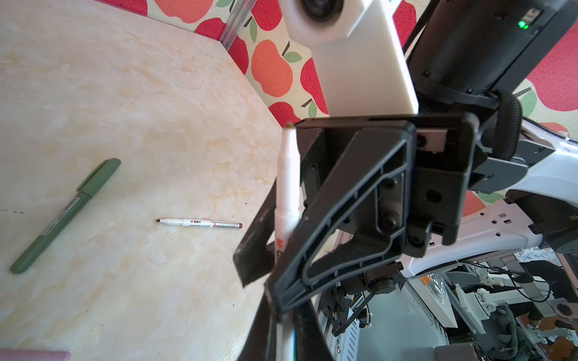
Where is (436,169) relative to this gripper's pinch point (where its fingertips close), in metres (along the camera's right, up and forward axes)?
(0.075, 0.054, 0.005)

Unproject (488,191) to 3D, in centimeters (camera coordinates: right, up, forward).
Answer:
(17.8, -1.2, 17.7)

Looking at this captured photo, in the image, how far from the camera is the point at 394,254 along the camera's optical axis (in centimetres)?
10.6

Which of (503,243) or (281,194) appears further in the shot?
(503,243)

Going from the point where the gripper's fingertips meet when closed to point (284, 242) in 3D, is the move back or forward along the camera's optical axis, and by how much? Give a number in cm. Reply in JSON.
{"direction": "back", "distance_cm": 1.9}

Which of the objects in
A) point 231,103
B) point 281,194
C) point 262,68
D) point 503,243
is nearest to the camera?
point 281,194

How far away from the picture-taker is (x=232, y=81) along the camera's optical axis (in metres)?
0.620

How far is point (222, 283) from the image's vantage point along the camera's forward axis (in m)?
0.291

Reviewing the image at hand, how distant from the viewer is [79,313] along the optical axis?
18.8 centimetres

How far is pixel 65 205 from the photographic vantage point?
0.720ft

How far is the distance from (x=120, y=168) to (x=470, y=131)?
1.174 feet

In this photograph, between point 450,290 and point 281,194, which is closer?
point 281,194

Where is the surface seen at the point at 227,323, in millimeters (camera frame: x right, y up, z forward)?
(-76, -184, 269)

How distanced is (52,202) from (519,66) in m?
0.408

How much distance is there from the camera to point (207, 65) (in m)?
0.570

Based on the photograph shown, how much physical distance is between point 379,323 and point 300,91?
0.672 meters

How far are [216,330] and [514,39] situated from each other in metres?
0.362

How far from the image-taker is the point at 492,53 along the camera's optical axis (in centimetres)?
11.6

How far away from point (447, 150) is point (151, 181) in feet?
1.108

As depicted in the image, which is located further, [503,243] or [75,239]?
[503,243]

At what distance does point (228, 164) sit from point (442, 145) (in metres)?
0.381

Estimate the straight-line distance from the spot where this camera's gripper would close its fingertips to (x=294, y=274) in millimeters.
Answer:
27

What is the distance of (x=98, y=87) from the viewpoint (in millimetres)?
314

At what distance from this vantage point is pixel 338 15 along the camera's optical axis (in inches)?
3.33

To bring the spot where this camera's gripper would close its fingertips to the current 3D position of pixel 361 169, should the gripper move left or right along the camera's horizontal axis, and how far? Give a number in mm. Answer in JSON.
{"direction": "right", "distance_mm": 32}

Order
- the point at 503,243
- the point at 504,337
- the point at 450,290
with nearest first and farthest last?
the point at 503,243
the point at 450,290
the point at 504,337

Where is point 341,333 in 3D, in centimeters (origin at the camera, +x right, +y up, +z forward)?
(10.9, -28.3, 38.9)
